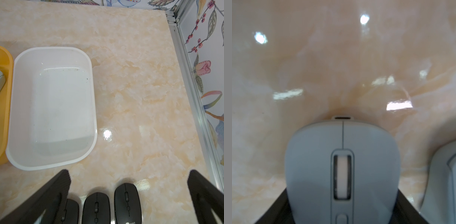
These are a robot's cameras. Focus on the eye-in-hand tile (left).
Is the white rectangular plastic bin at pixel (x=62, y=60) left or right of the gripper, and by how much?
17.8 centimetres left.
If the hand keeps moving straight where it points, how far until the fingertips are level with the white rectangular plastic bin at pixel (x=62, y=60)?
28.1 centimetres.
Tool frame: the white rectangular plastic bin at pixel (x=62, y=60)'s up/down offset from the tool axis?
4.5 centimetres up.
